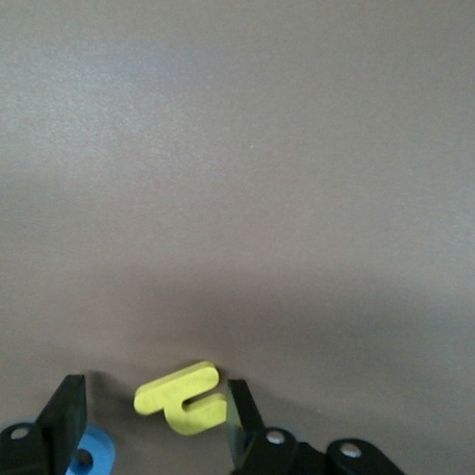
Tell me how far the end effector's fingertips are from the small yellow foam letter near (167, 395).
Approx. 1.0 cm.
